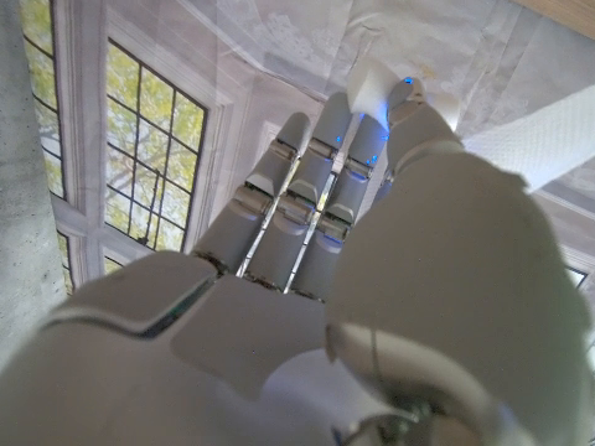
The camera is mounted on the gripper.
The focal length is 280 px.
Input: depth from camera for point (96, 202)
Report lengths in millimeters. Tell me briefly.
Output: I'd estimate 557 mm.
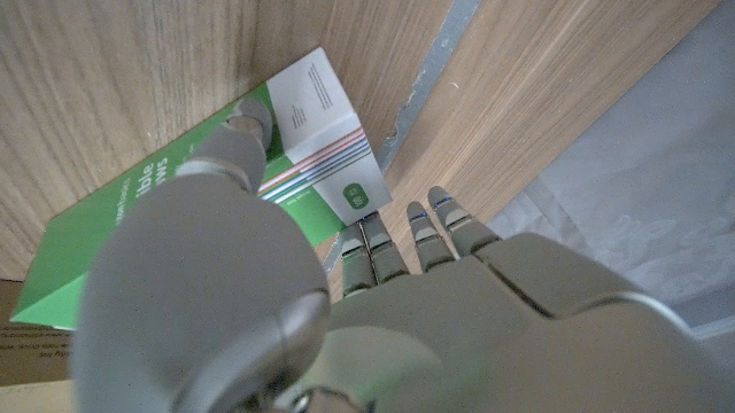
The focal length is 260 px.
Input: depth from camera for point (278, 48)
Report lengths in millimeters. Tell me briefly.
Output: I'd estimate 136 mm.
